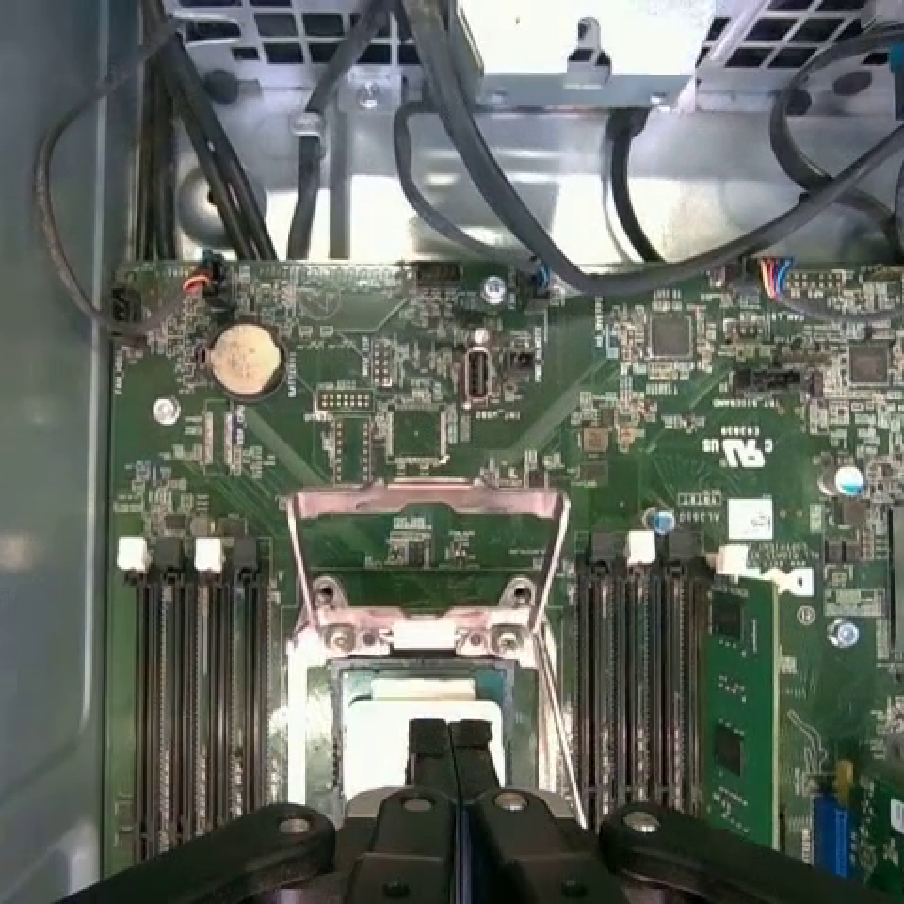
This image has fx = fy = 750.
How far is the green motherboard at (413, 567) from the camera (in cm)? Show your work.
True size ~ 21.8 cm
Edge pixels: (115, 567), (893, 567)
Size in pixels = 893 - 115 = 778 px
Depth = focal length * true size / size in pixels = 750 * 21.8 / 778 = 21.0 cm
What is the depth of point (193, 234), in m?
0.234
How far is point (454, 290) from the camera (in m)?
0.217
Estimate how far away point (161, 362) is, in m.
0.216
